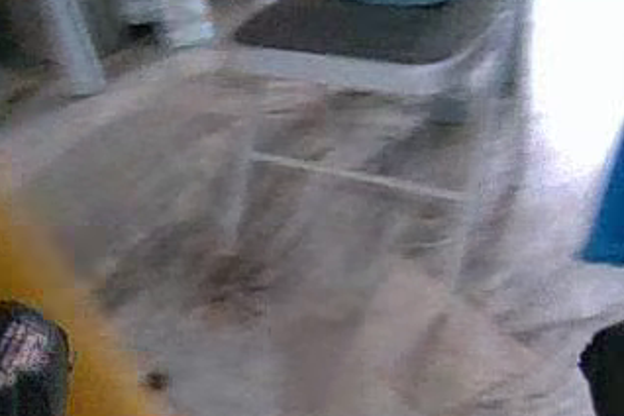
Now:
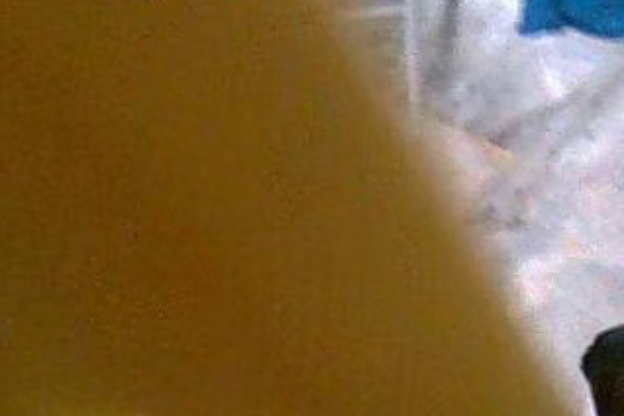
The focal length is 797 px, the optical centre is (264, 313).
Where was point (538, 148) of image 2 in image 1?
[559, 356]
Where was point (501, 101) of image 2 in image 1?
[533, 302]
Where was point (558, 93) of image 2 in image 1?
[588, 308]
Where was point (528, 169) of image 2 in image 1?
[545, 374]
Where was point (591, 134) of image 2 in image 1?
hidden
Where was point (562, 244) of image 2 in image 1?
out of view
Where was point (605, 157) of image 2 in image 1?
hidden
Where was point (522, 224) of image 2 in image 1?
out of view
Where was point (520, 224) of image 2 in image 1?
out of view
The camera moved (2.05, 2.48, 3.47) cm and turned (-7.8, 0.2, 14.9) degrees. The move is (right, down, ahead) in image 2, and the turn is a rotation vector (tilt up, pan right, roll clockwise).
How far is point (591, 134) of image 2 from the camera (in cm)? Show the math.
Same point in image 1: hidden, so can't triangulate
Depth by eye ≈ 102.1 cm
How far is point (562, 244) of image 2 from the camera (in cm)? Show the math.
Same point in image 1: out of view, so can't triangulate
Depth by eye ≈ 94.3 cm
